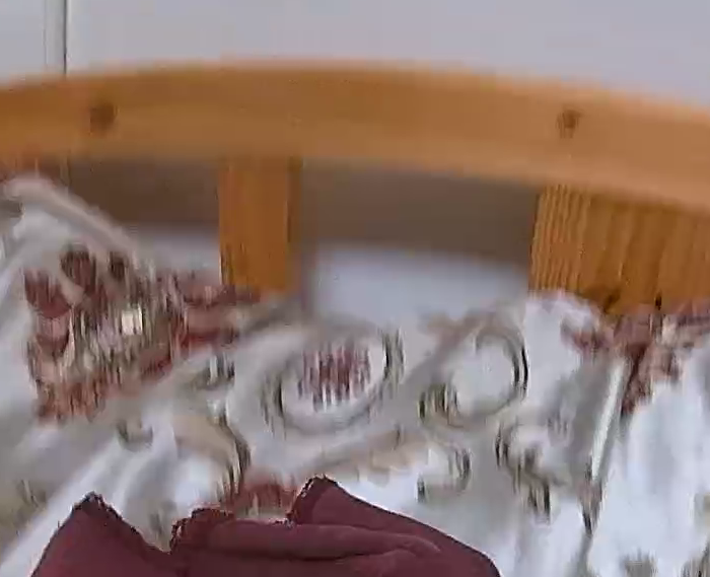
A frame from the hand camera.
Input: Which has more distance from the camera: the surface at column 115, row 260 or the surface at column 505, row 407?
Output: The surface at column 115, row 260.
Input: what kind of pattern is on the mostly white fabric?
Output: red clusters and greyish swirls
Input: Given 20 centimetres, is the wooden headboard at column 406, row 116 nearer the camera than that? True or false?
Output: False.
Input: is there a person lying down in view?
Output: no, nobody's in view
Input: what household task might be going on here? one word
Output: bedmaking
